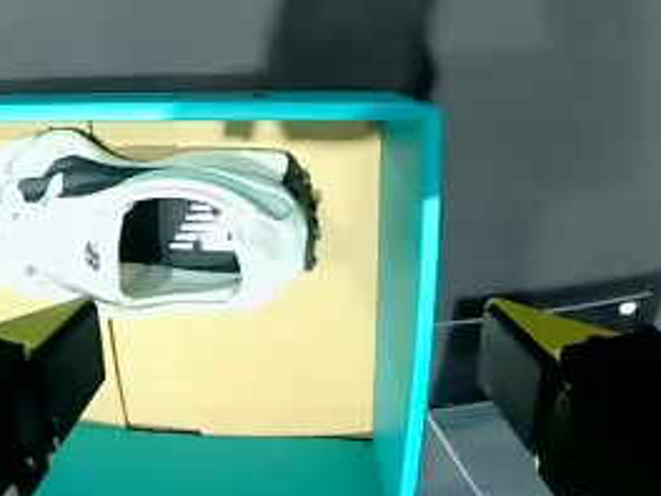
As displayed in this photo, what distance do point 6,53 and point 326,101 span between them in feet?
0.926

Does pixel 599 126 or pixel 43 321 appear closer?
pixel 43 321

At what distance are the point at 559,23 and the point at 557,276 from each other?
0.664 feet

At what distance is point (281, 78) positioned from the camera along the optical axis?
35.1 centimetres

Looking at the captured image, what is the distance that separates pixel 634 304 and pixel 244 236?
362mm

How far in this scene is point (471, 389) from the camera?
444 mm

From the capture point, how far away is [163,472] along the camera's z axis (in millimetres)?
391

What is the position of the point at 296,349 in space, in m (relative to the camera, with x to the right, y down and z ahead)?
(-0.026, 0.081, 0.414)

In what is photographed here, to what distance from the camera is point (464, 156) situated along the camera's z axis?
1.232 ft

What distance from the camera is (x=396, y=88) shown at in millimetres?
357

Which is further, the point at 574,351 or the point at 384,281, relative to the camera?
the point at 384,281

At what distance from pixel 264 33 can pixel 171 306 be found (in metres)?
0.193

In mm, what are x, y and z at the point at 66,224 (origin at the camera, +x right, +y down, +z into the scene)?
(-147, -7, 272)

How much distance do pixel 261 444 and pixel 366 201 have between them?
227 mm

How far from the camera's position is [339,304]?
403 millimetres

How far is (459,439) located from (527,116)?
28.2 cm

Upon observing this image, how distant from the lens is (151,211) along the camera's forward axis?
1.090ft

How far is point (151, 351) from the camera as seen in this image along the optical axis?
41.3cm

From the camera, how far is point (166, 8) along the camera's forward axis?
331mm

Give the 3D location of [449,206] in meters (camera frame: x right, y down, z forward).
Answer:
(0.088, -0.029, 0.387)

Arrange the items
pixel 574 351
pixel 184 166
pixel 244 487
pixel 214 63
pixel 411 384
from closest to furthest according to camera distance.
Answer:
1. pixel 574 351
2. pixel 411 384
3. pixel 184 166
4. pixel 214 63
5. pixel 244 487

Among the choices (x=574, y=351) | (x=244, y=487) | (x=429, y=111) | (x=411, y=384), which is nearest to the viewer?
(x=574, y=351)

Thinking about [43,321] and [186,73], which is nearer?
[43,321]
